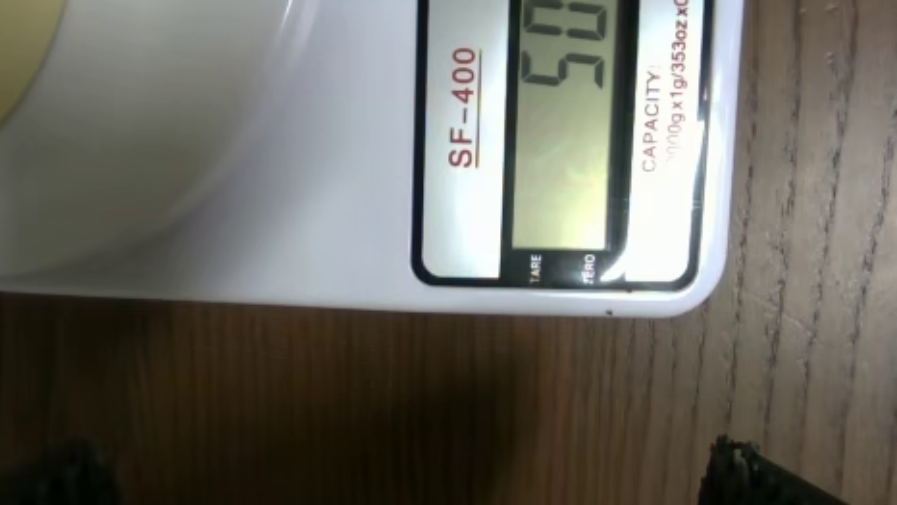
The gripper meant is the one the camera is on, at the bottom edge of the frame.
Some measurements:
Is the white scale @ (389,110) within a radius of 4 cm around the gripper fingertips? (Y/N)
N
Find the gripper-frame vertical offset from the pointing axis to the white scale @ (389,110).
4.6 cm up
